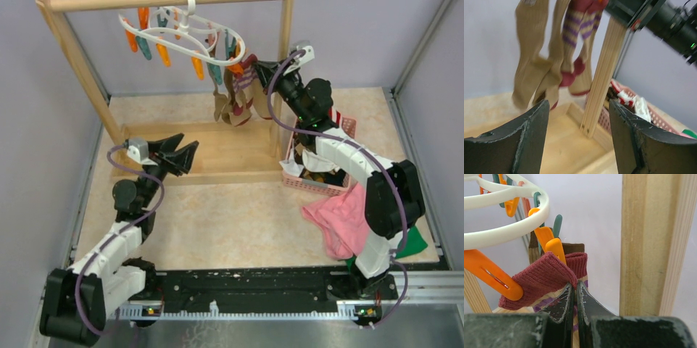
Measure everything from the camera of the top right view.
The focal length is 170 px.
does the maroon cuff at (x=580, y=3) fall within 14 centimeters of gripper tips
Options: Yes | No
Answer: No
